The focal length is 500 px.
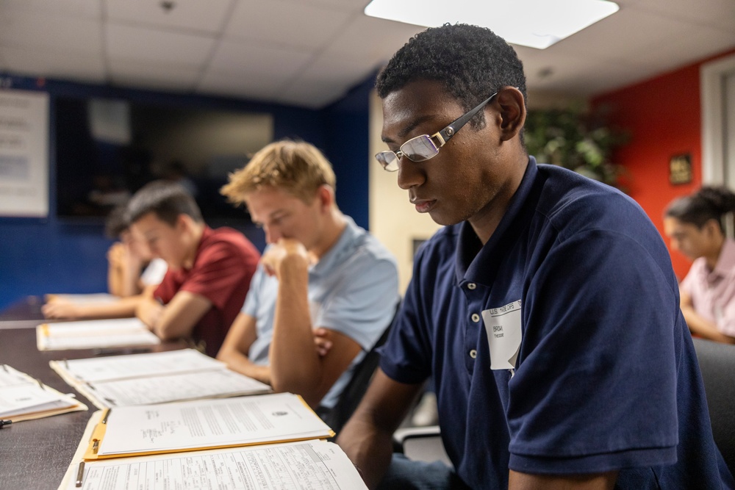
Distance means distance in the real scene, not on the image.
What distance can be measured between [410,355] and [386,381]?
0.08 m

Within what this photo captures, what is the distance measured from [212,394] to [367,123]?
256 centimetres

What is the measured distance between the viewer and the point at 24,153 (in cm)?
363

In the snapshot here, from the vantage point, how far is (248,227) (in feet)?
15.2

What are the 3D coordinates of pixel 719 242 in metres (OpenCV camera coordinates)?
(1.65, -0.01, 2.36)

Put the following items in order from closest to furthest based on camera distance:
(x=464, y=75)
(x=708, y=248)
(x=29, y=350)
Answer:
(x=464, y=75) → (x=29, y=350) → (x=708, y=248)

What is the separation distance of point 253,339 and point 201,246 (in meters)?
0.72

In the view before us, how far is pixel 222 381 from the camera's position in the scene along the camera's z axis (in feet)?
3.69

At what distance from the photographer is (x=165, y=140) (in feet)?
13.6

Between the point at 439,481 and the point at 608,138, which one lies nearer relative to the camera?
the point at 439,481

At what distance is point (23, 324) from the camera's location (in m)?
2.05

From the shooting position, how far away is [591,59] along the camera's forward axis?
3.60 feet

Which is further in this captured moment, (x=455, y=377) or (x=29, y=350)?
(x=29, y=350)

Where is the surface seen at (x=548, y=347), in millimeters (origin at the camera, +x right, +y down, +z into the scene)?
(207, 117, 575)

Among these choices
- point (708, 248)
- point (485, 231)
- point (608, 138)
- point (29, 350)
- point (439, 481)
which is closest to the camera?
point (485, 231)

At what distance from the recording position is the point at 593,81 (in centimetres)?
142

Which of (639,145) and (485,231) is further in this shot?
(639,145)

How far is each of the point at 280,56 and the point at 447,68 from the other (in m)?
1.90

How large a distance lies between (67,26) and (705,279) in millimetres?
2712

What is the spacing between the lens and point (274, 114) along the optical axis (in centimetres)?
409

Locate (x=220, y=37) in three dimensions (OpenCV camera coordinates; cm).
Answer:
(-58, -82, 198)

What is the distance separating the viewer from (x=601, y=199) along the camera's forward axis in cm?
64

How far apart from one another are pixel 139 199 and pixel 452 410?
6.44 feet
